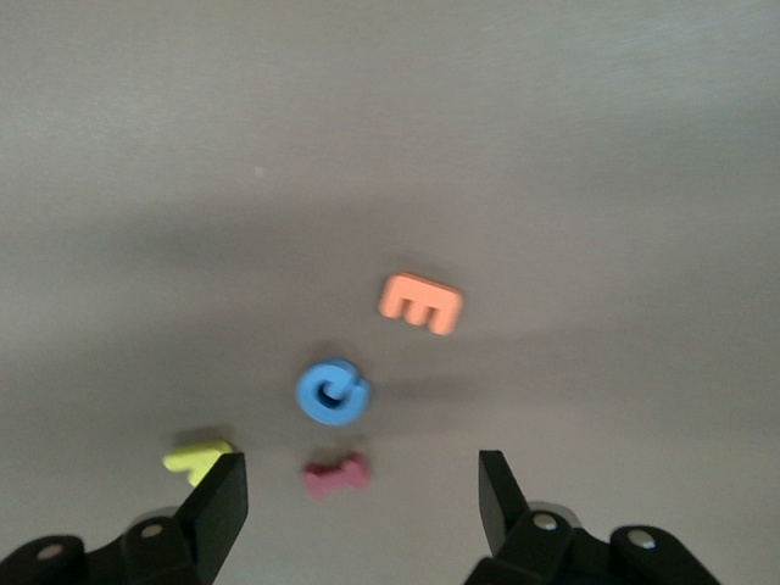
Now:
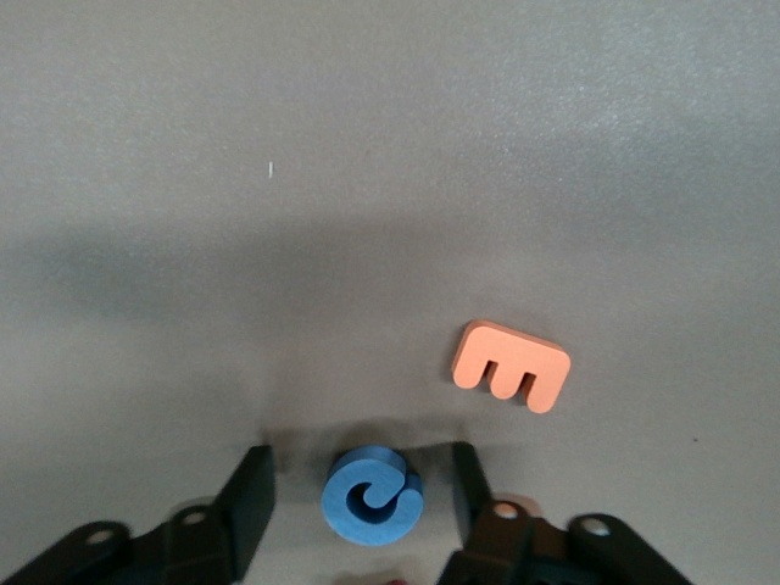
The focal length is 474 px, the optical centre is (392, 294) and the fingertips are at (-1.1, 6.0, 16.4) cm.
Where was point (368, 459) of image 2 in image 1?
[329, 366]
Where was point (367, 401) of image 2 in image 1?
[326, 327]
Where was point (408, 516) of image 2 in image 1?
[358, 405]
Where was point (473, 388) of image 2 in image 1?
[395, 317]
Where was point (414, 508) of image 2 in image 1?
[363, 400]
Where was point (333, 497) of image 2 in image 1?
[305, 392]
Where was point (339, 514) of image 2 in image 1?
[309, 403]
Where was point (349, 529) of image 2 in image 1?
[317, 413]
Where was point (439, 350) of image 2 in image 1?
[373, 292]
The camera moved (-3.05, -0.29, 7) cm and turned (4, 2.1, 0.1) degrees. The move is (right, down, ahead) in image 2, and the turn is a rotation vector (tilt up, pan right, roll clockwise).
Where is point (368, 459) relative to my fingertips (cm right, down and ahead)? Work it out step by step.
Same point in image 1: (329, 366)
Lens distortion: small
Corrected for the turn = (329, 366) rotated by (-4, -2.1, -0.1) degrees = (310, 401)
Disparity in x = 310 - 368 = -58 px
Pixels from centre = 310 - 392 = -82 px
Depth = (focal length * move right - pixels from centre * move ahead) / disparity = (474 * (-3.05) - (-82) * 7) / (-58) = (-1445.7 - (-574)) / (-58) = -871.7 / (-58) = 15.0 cm
Right of the camera = (x - centre x) * depth / focal length = (368 - 392) * 15.0 / 474 = -0.8 cm
Down from the camera = (y - centre y) * depth / focal length = (459 - 294) * 15.0 / 474 = 5.2 cm
Offset = (right, down, depth) - fingertips = (-0.8, 5.2, 15.0) - (-1.1, 6.0, 16.4) = (0.3, -0.8, -1.4) cm
Between the fingers? yes
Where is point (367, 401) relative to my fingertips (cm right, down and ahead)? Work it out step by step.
Same point in image 1: (326, 327)
Lens distortion: small
Corrected for the turn = (326, 327) rotated by (-4, -2.1, -0.1) degrees = (308, 361)
Disparity in x = 308 - 367 = -59 px
Pixels from centre = 308 - 392 = -84 px
Depth = (focal length * move right - pixels from centre * move ahead) / disparity = (474 * (-3.05) - (-84) * 7) / (-59) = (-1445.7 - (-588)) / (-59) = -857.7 / (-59) = 14.5 cm
Right of the camera = (x - centre x) * depth / focal length = (367 - 392) * 14.5 / 474 = -0.8 cm
Down from the camera = (y - centre y) * depth / focal length = (401 - 294) * 14.5 / 474 = 3.3 cm
Offset = (right, down, depth) - fingertips = (-0.8, 3.3, 14.5) - (-1.1, 6.0, 16.4) = (0.3, -2.7, -1.9) cm
Between the fingers? no
